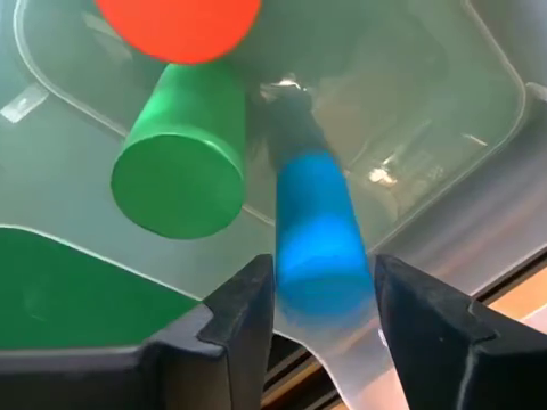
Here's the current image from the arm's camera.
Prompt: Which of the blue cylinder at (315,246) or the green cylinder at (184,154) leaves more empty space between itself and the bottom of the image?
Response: the green cylinder

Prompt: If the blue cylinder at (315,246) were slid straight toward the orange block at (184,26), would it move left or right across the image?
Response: left

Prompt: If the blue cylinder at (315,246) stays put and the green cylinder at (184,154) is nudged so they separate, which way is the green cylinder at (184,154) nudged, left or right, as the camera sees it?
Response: left

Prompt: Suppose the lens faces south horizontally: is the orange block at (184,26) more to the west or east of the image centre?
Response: east

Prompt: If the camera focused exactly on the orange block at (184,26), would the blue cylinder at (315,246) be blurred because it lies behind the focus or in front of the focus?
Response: behind the focus

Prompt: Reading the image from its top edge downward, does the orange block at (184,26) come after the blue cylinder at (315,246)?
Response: no

